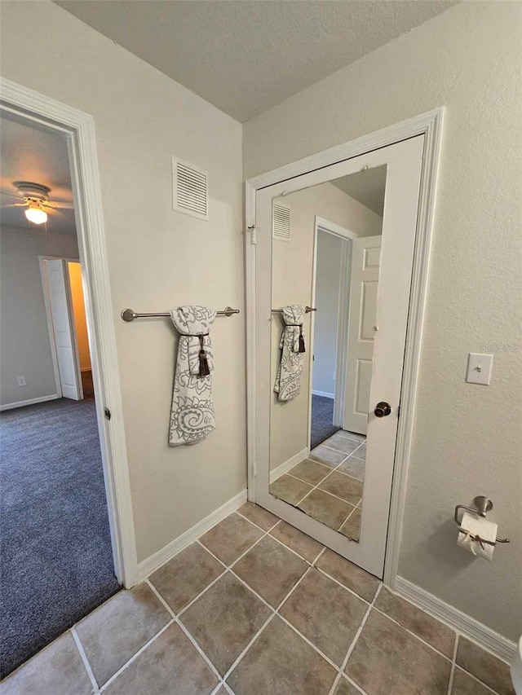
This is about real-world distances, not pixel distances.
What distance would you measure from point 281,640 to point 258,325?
1.49 m

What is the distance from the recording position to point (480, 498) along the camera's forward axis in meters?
1.09

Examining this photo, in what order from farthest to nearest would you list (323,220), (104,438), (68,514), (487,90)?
(68,514), (323,220), (104,438), (487,90)

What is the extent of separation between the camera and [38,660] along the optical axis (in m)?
1.10

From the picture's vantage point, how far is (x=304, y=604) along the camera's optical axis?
1307mm

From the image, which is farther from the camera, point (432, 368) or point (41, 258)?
point (41, 258)

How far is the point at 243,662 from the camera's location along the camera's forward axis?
1.09 meters

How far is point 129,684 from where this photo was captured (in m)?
1.03

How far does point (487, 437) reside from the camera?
1.06 meters

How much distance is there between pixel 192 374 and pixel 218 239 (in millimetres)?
780

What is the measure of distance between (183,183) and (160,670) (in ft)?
6.89

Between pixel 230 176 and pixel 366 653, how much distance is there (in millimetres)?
2371

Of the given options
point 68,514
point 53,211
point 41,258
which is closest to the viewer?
point 68,514

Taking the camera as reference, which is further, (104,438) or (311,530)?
(311,530)

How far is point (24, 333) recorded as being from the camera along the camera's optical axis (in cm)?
374

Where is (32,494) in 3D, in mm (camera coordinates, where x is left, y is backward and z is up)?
(1732, -2092, -1111)

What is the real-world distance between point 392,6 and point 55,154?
80.0 inches

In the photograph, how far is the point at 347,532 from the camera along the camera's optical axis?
59.7 inches

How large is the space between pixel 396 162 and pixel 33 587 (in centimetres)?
263

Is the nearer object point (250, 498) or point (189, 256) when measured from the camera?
point (189, 256)

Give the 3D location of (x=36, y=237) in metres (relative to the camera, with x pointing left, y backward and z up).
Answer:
(3.03, -3.73, 1.49)

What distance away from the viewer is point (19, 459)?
2533mm

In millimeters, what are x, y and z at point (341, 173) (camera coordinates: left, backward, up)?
(-378, -1302, 818)
